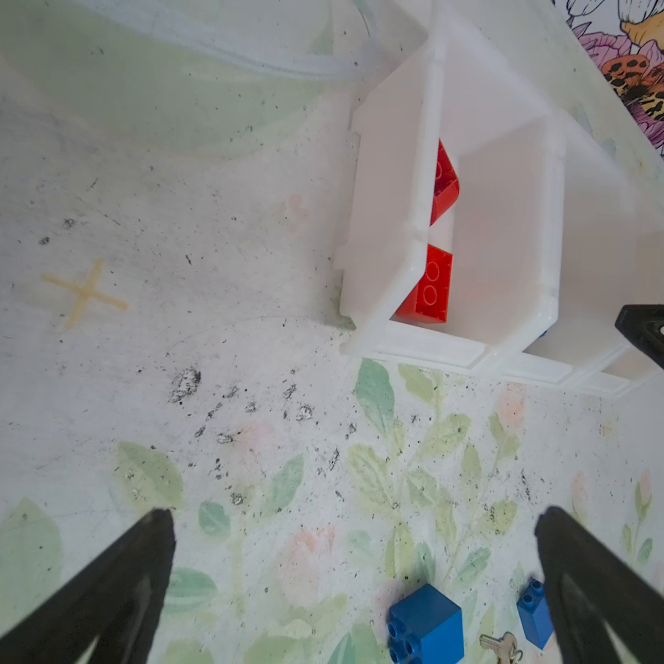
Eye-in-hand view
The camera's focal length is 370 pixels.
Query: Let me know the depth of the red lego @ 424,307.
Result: 25.4 cm
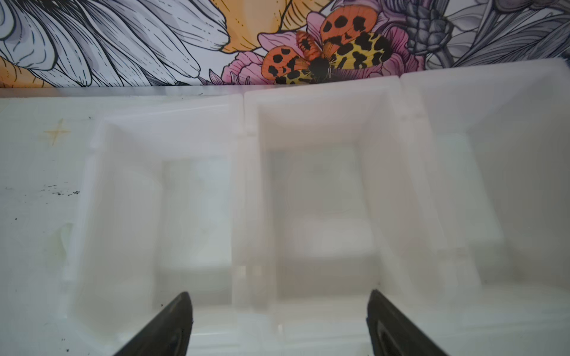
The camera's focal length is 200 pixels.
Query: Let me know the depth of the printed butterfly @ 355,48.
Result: 22.3 cm
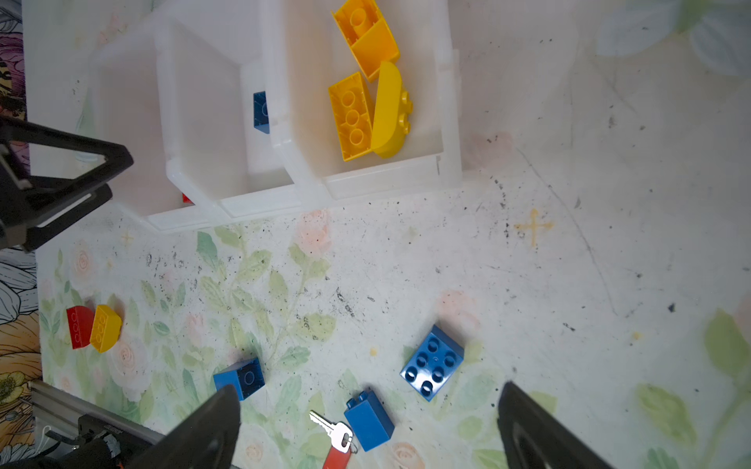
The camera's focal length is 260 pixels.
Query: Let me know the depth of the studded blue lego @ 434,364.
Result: 21.7 cm
